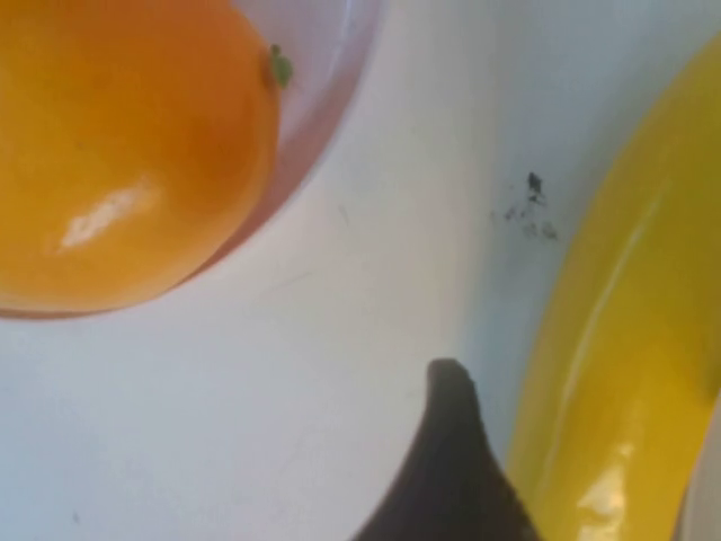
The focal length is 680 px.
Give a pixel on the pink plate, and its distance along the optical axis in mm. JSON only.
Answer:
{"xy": [326, 67], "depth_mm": 172}

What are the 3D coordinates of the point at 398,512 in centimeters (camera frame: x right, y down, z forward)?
(0.4, 2.3, 7.1)

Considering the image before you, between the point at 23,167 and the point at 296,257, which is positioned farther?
the point at 296,257

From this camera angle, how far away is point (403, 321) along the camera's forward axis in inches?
7.12

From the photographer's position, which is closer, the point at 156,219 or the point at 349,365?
the point at 156,219

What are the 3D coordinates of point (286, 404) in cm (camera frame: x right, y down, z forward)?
(-2.0, 3.3, 18.9)

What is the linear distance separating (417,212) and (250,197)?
51 mm

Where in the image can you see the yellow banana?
(619, 338)

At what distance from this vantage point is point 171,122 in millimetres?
127

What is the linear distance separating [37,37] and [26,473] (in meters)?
0.142

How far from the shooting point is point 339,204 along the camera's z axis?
6.99 inches

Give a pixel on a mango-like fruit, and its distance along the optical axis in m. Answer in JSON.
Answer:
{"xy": [125, 148], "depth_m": 0.124}

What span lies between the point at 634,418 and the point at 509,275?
0.150 ft

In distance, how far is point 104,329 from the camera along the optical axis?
198 millimetres

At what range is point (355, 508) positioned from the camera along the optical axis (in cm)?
18.8

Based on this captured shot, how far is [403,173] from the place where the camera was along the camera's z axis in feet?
0.576

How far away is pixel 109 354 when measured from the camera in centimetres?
19.9

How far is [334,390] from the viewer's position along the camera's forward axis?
7.34 inches

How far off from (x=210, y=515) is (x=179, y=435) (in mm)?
24

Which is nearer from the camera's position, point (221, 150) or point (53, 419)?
point (221, 150)
